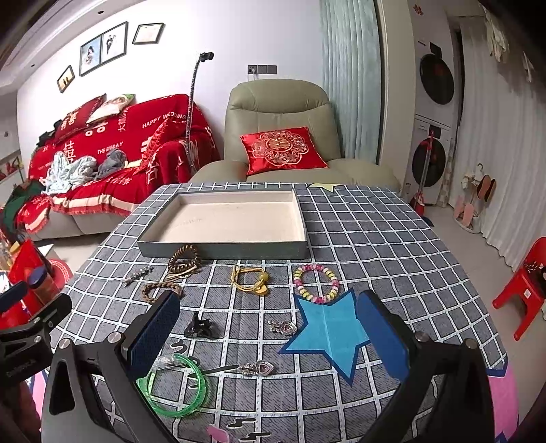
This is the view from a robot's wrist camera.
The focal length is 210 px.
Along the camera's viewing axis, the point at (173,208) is 462 mm out.
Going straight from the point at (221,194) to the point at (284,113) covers 1060 mm.
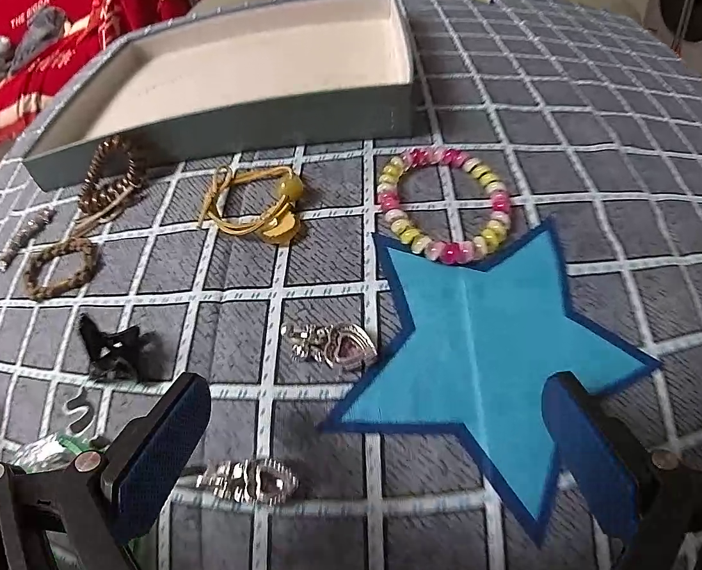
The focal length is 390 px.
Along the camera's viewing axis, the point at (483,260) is 163 mm out.
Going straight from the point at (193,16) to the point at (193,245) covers 440 mm.
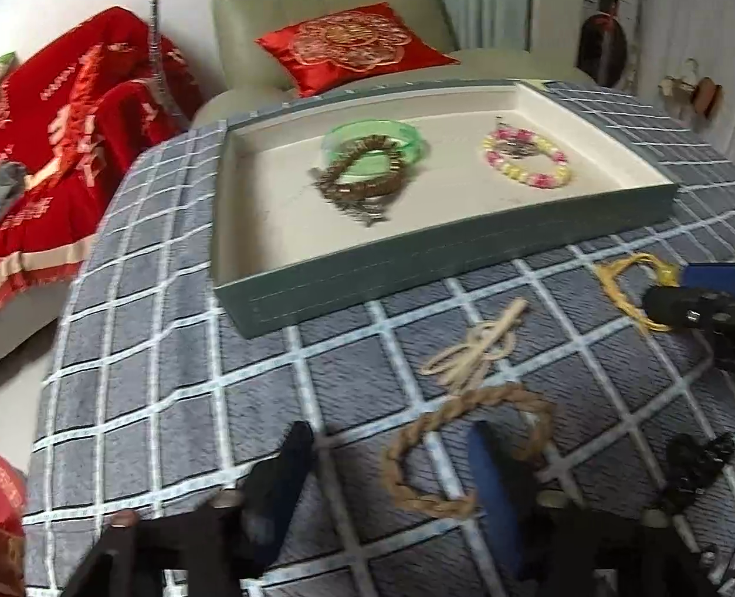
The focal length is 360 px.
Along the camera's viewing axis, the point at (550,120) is 284 mm out.
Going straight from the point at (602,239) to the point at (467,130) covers 159 mm.
